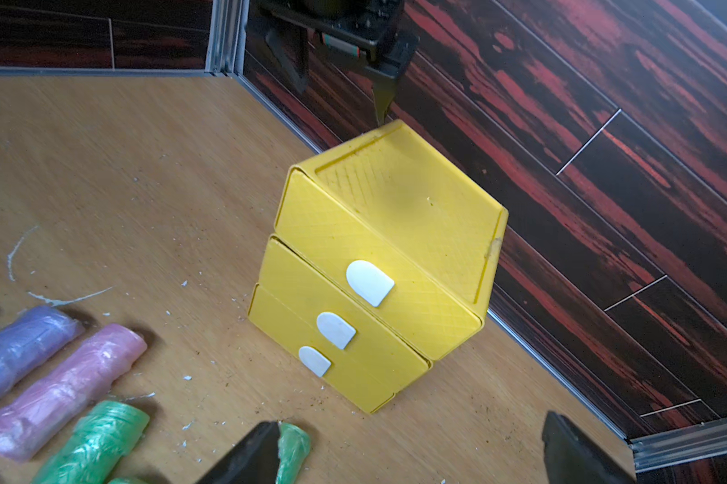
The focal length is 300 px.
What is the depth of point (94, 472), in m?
0.223
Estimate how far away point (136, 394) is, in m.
0.280
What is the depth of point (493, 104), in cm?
48.3
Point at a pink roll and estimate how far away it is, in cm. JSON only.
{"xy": [104, 352], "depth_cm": 26.1}
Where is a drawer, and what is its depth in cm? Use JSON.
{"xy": [320, 228], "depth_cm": 25.1}
